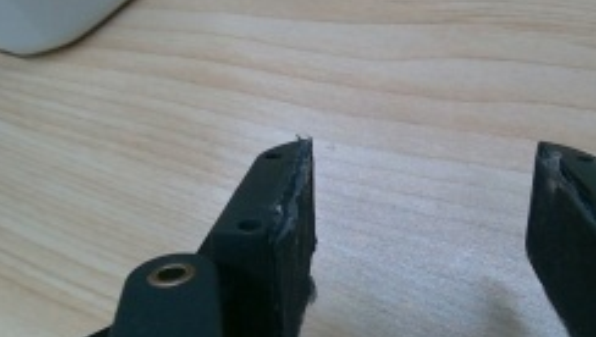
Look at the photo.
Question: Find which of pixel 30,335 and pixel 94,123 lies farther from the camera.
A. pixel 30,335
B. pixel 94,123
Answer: B. pixel 94,123

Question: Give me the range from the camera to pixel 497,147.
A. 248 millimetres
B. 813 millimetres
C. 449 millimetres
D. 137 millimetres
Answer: D. 137 millimetres

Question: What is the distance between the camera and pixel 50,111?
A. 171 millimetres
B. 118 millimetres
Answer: A. 171 millimetres

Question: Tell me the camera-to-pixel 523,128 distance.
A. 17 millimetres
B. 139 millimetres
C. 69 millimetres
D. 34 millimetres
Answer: B. 139 millimetres

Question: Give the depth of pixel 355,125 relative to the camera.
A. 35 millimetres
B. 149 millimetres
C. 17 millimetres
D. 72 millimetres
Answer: B. 149 millimetres

